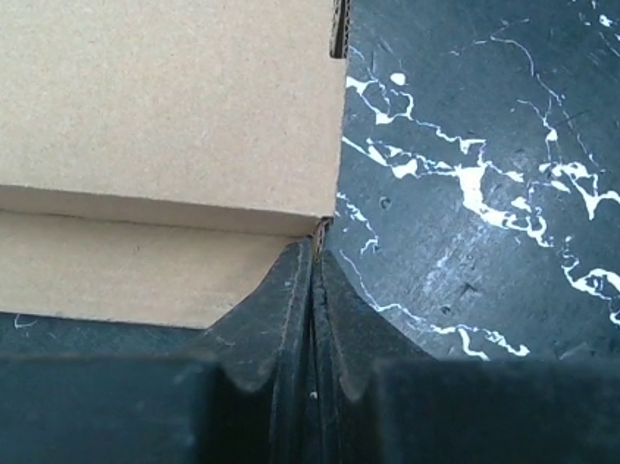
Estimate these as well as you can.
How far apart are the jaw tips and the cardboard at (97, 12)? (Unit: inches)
roughly 3.2 inches
